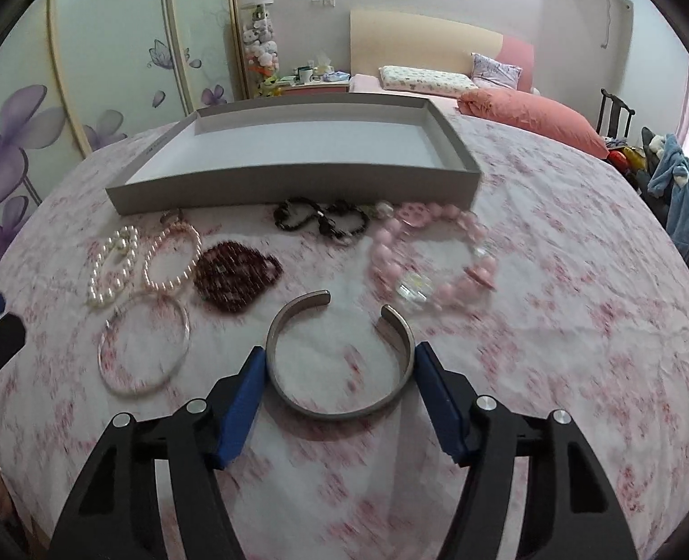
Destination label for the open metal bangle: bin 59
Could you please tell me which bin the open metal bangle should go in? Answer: Bin 59
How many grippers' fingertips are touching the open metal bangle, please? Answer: Two
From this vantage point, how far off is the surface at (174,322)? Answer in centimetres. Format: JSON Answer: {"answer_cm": 13.9}
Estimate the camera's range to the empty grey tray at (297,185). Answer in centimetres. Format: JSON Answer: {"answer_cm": 18.7}
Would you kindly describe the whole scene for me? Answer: A gripper is holding an open metal bangle over a patterned cloth, with several bracelets and other jewellery lying nearby. Behind them is an empty tray with a grey rim and a white inside. A bed with pillows and a folded pink quilt is in the background.
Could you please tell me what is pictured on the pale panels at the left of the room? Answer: Purple flowers and a butterfly
